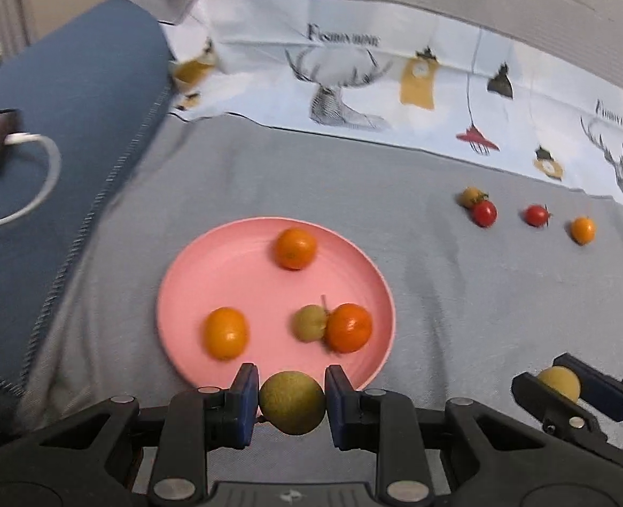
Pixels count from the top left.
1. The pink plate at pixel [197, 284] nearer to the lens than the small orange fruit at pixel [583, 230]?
Yes.
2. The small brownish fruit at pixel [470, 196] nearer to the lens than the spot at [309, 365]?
No.
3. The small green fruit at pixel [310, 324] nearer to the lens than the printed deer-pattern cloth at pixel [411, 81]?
Yes.
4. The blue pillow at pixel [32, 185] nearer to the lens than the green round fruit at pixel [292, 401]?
No.
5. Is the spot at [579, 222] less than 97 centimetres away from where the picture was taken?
Yes.
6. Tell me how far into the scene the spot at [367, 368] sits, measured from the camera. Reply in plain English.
The distance from the camera to the spot at [367, 368] is 30.0 centimetres.
